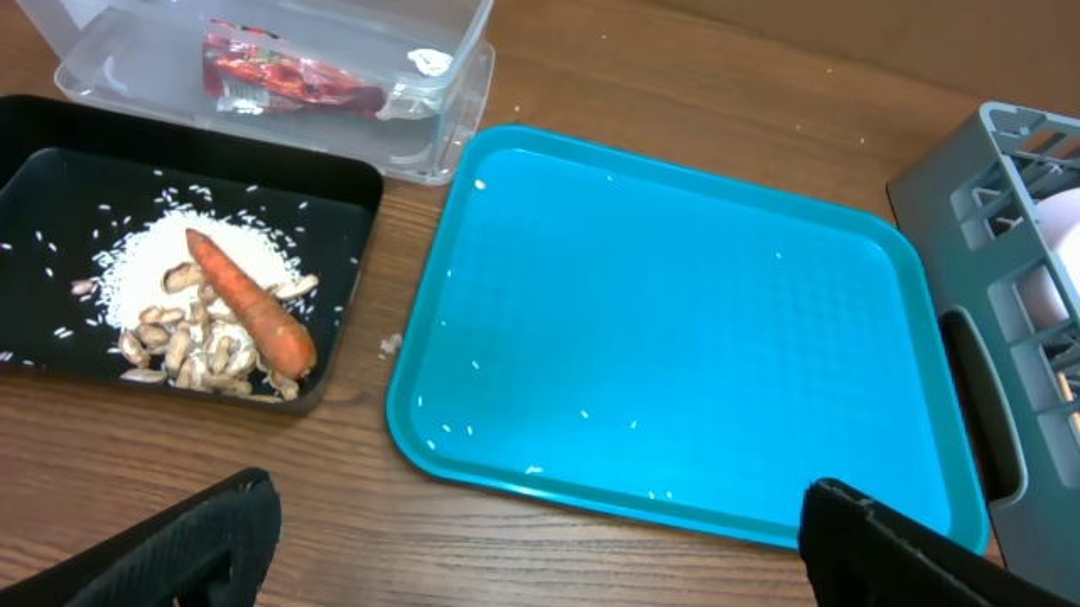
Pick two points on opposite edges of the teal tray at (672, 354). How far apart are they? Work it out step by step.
Actual span ≈ 41.3 cm
Edge pixels: (420, 289), (958, 405)
Span in pixels = √((958 - 420)² + (405 - 289)²) = 550 px
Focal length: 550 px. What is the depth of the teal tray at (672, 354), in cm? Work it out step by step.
Distance = focal length × actual span / span in pixels = 550 × 41.3 / 550 = 41.3 cm
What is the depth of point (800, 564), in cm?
35.0
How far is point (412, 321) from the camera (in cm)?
36.5
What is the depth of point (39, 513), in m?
0.289
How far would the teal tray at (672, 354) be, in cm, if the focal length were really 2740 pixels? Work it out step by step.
Distance = focal length × actual span / span in pixels = 2740 × 41.3 / 550 = 205.7 cm
